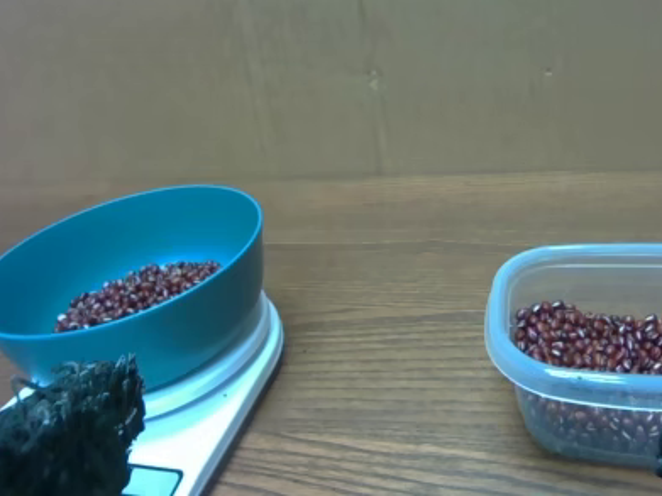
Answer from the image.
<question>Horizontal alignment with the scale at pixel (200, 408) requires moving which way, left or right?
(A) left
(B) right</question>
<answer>A</answer>
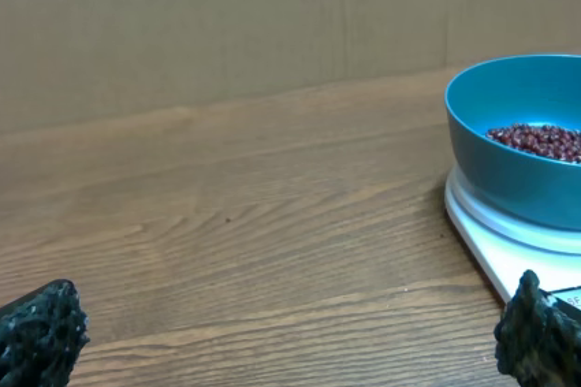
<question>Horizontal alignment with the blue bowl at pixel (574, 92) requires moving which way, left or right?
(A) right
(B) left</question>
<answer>A</answer>
